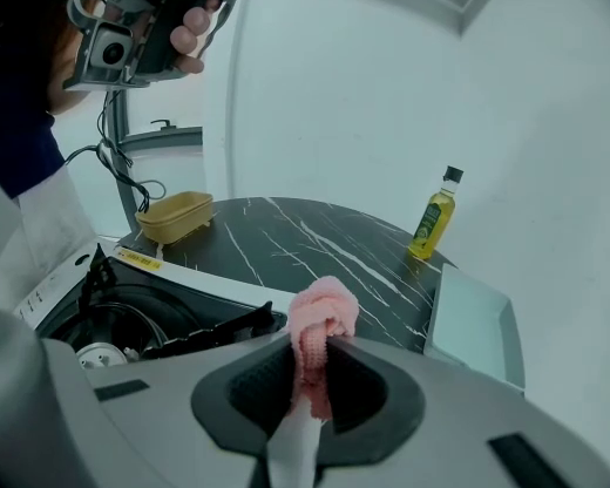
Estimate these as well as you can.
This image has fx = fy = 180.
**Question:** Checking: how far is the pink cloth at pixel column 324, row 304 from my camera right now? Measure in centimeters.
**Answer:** Somewhere near 9.1 centimeters.

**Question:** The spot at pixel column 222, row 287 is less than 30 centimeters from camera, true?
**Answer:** Yes

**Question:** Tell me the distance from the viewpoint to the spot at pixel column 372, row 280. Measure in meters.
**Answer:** Somewhere near 0.287 meters.

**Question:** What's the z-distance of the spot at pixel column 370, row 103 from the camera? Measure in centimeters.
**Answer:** Around 57.9 centimeters.

